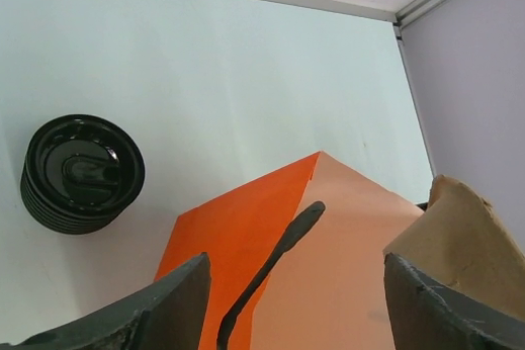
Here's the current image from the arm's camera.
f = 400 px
Must the jaws be moved left so they line up with the black ribbed cup? yes
Tell me how much farther the gripper must advance to line up with the black ribbed cup. 0.16 metres
